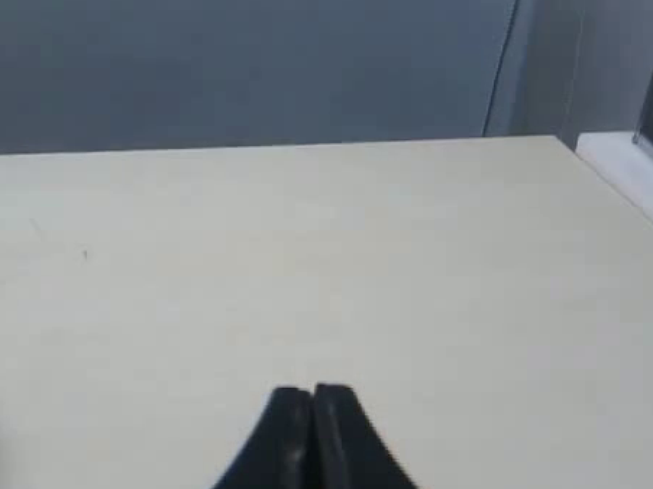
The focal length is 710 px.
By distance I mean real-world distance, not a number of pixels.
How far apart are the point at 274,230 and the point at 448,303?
150 millimetres

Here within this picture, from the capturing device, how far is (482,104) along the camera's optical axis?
1.044 m

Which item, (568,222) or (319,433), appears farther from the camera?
(568,222)

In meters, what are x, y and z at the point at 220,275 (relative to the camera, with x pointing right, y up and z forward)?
(-0.074, -0.022, 0.498)

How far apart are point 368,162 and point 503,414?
1.059 feet

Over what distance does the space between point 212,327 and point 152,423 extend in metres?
0.084

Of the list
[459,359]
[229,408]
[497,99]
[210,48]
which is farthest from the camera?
[497,99]

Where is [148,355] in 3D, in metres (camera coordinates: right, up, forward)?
(-0.106, -0.066, 0.425)

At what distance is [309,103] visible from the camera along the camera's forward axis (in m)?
0.964

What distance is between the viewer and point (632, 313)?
1.583 ft

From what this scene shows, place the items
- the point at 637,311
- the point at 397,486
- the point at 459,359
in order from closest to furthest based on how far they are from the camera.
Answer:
the point at 397,486 < the point at 459,359 < the point at 637,311

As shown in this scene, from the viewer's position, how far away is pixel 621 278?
51.8cm

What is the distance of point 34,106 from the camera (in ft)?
2.862

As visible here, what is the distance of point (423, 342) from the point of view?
0.447 m

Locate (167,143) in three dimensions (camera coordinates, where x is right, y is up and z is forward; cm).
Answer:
(-21.0, 13.3, 94.1)

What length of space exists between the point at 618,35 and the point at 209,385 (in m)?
0.762

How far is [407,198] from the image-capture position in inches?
23.88

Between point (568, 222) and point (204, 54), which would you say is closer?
point (568, 222)

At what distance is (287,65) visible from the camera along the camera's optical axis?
0.928m

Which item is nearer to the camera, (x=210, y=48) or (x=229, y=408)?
(x=229, y=408)

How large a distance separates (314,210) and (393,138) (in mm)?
477

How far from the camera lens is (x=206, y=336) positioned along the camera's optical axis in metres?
0.442

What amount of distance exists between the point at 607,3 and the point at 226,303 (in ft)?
2.368
